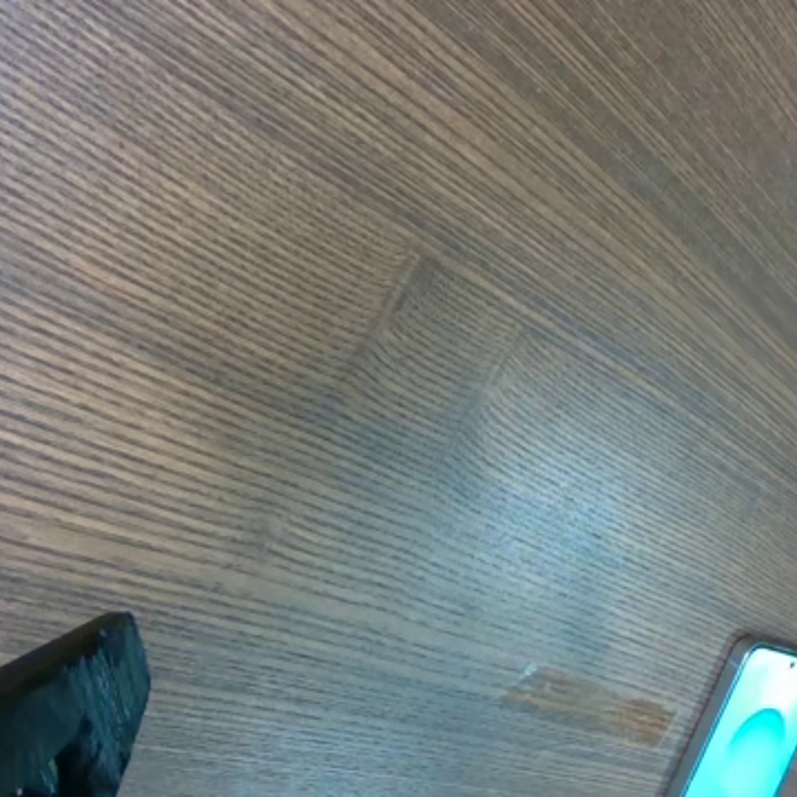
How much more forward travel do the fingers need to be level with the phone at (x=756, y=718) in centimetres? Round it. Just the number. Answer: 14
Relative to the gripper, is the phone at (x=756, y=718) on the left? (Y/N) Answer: N
